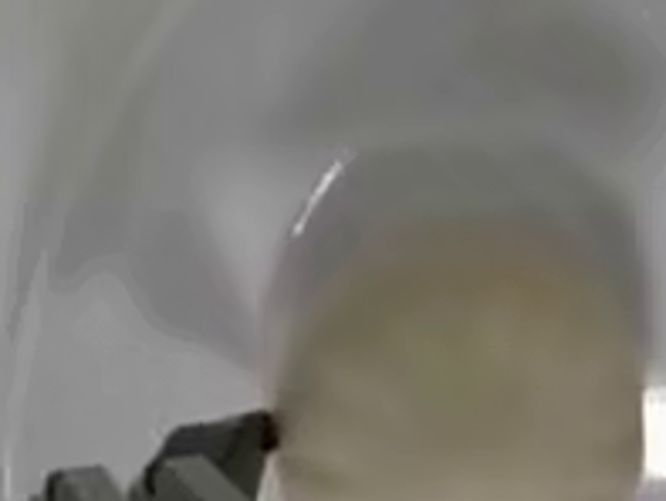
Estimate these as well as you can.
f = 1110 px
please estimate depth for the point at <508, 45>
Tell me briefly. Estimated at 24.0 centimeters.
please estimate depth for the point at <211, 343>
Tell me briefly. Estimated at 25.0 centimeters.
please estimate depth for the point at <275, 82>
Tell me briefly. Estimated at 23.8 centimeters.
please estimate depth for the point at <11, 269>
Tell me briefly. Estimated at 25.8 centimeters.
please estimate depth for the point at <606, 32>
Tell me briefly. Estimated at 23.8 centimeters.
